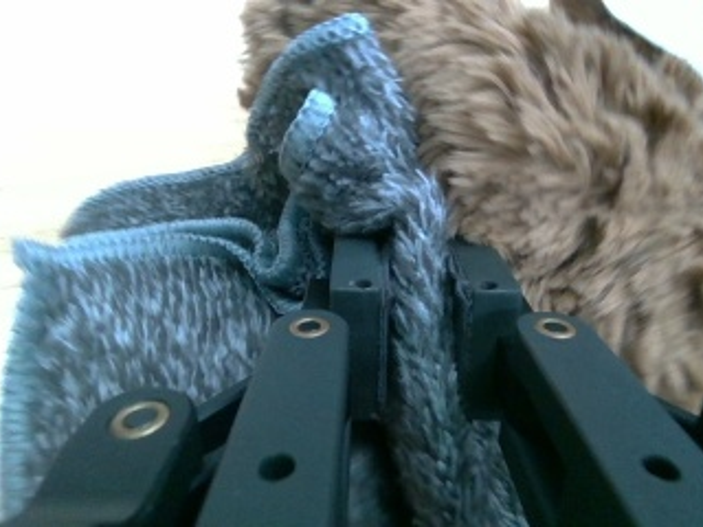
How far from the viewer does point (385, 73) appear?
105 millimetres

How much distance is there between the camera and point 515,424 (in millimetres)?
74

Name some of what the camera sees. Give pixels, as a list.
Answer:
- grey knitted garment (185, 295)

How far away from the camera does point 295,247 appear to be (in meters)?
0.122

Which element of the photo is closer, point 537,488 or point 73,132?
point 537,488

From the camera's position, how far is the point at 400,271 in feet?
0.308

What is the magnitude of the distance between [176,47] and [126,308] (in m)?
0.161

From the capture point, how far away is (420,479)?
0.082 meters

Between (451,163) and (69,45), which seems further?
(69,45)

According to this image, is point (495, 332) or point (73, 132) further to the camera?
point (73, 132)

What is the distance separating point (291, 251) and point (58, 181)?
0.112m

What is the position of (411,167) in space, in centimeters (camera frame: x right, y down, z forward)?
(1.3, -2.1, 10.4)

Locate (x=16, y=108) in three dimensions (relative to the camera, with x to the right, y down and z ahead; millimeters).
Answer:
(-127, -59, 187)

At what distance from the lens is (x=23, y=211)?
6.71 inches

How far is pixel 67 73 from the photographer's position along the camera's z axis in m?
0.203

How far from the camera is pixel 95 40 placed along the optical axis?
0.215 metres

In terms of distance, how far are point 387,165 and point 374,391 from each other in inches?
1.88
